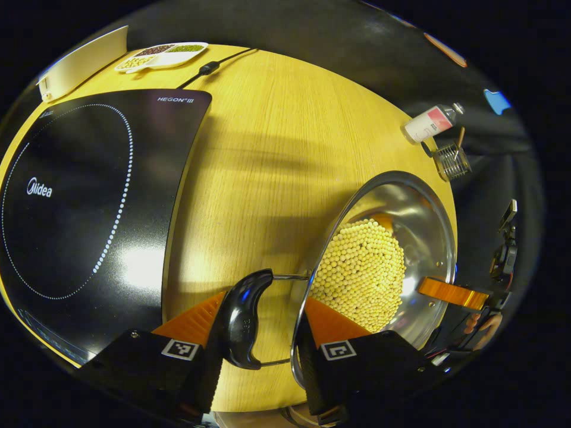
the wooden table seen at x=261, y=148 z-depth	7 inches
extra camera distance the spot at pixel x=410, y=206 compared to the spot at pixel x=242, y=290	4 inches
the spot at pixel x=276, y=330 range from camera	6 inches
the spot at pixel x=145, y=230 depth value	4 inches
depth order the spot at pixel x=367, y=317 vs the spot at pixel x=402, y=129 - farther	the spot at pixel x=402, y=129
